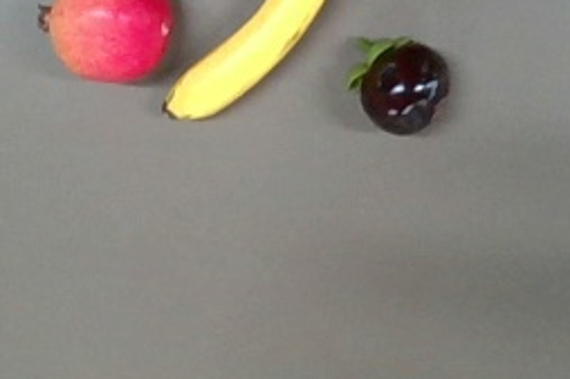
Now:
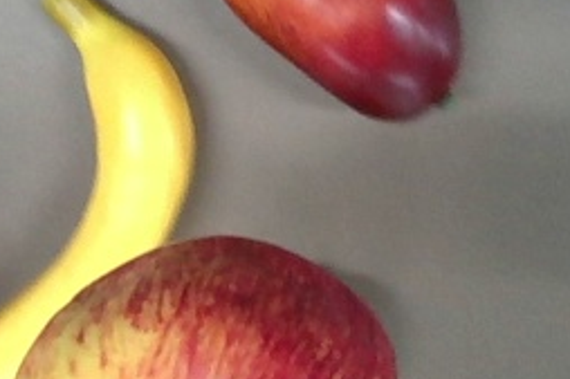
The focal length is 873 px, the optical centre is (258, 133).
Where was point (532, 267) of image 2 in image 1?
[548, 49]
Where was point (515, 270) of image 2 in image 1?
[537, 50]
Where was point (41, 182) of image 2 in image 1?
out of view
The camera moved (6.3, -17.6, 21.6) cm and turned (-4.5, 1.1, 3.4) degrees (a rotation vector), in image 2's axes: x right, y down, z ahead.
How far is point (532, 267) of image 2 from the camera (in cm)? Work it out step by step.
Match in image 1: (548, 49)
Lens distortion: small
With the camera's turn undone = (548, 49) rotated by (4.5, -1.1, -3.4) degrees = (525, -37)
Parallax in y = -37 − 267 = -304 px
Pixels from centre = -37 − 133 = -170 px
Depth = (focal length × move down − pixels from centre × move ahead) ÷ parallax = (873 × (-17.6) − (-170) × 21.6) ÷ (-304) = (-15364.8 − (-3672)) ÷ (-304) = -11692.8 ÷ (-304) = 38.5 cm
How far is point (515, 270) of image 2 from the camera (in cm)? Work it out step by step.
Match in image 1: (537, 50)
Lens distortion: small
With the camera's turn undone = (537, 50) rotated by (4.5, -1.1, -3.4) degrees = (514, -35)
Parallax in y = -35 − 270 = -305 px
Pixels from centre = -35 − 133 = -168 px
Depth = (focal length × move down − pixels from centre × move ahead) ÷ parallax = (873 × (-17.6) − (-168) × 21.6) ÷ (-305) = (-15364.8 − (-3628.8)) ÷ (-305) = -11736 ÷ (-305) = 38.5 cm
